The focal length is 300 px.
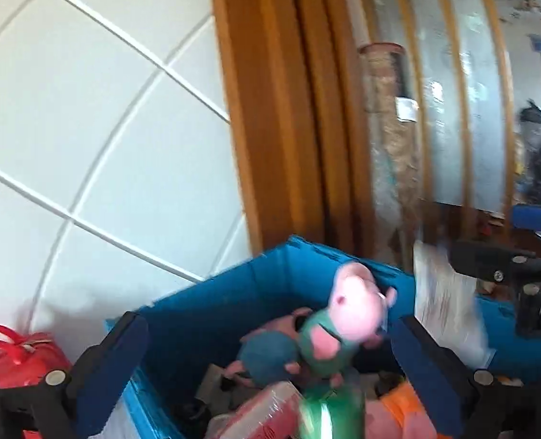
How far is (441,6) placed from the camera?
0.899m

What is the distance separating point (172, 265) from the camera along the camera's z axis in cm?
72.9

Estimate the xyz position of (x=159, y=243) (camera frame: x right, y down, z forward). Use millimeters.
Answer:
(-276, 58, 698)

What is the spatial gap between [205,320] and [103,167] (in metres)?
0.404

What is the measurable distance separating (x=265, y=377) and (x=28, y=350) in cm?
46.9

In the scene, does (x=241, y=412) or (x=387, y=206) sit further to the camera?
(x=387, y=206)

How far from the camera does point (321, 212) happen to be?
84.4cm

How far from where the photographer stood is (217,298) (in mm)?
509

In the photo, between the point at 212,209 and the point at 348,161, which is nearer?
the point at 212,209

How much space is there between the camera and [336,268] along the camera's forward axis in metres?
0.509

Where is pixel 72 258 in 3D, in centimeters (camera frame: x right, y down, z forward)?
(-44.8, 8.5, 55.5)

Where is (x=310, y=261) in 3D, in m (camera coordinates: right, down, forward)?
(0.078, 0.081, 0.558)

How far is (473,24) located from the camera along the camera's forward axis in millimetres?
828

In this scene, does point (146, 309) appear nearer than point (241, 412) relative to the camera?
No

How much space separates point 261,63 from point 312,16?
25.0 centimetres

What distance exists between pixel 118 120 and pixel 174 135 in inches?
5.93

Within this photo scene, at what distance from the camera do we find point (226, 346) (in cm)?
52.5

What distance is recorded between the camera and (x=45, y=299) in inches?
20.26

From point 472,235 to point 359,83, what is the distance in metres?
0.889

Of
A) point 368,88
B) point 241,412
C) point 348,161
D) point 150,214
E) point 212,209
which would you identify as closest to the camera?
point 241,412

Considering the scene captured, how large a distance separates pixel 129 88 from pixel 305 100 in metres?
0.445

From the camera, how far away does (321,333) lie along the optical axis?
15.85 inches

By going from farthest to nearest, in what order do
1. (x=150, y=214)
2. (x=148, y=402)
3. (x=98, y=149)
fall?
(x=150, y=214) > (x=98, y=149) > (x=148, y=402)
